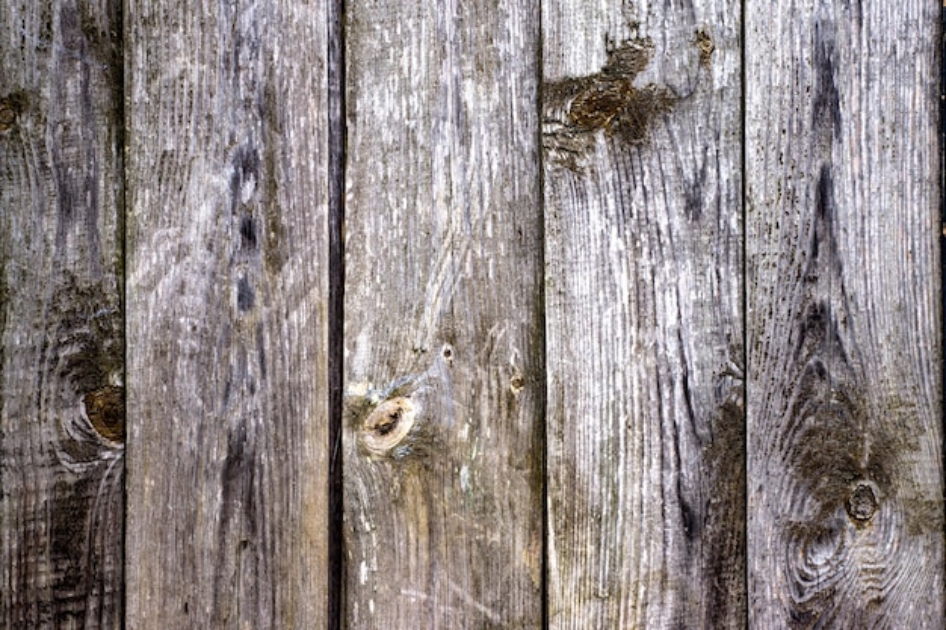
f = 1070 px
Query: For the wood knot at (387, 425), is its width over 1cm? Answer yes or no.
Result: Yes
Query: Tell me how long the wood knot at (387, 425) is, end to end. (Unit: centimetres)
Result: Approximately 3.3cm
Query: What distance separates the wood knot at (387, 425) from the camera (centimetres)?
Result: Approximately 54.0cm
